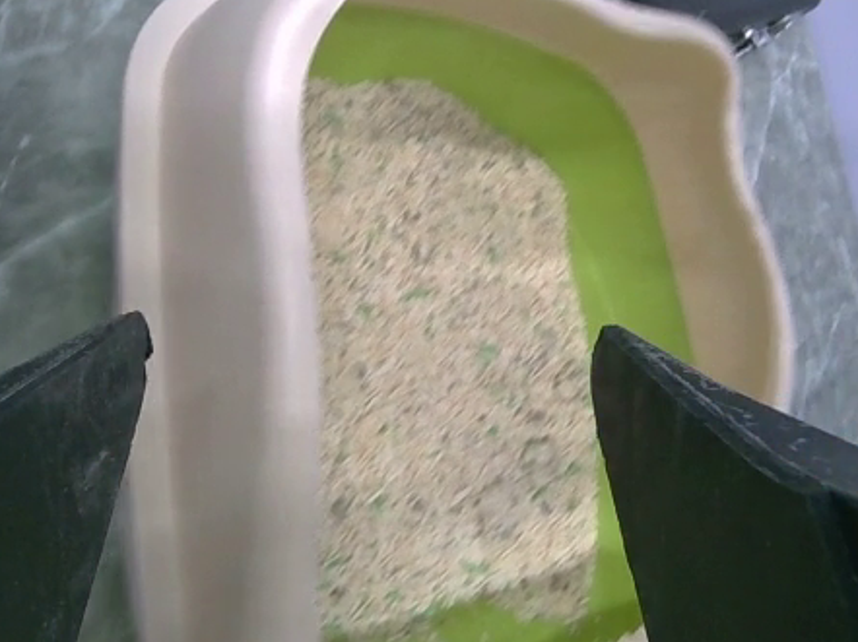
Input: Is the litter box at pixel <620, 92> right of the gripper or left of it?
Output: Right
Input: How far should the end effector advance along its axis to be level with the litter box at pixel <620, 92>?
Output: About 9 in
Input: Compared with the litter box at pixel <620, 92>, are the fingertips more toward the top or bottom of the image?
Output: Bottom
